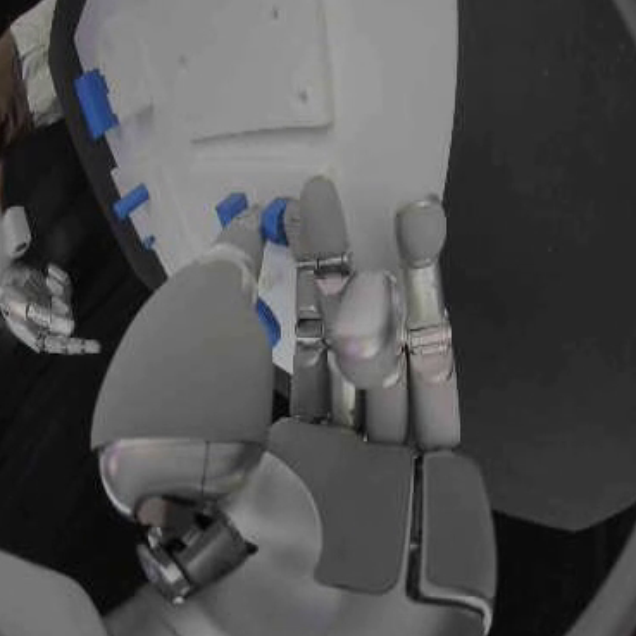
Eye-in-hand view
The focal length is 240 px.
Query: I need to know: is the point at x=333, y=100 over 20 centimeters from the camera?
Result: no
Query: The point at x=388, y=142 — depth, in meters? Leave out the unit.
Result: 0.083
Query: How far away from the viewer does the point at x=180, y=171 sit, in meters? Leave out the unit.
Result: 0.160
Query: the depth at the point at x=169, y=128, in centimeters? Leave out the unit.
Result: 13.4
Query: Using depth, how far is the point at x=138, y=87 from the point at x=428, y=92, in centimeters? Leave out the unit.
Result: 20.2
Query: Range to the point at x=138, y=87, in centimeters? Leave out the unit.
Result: 11.0
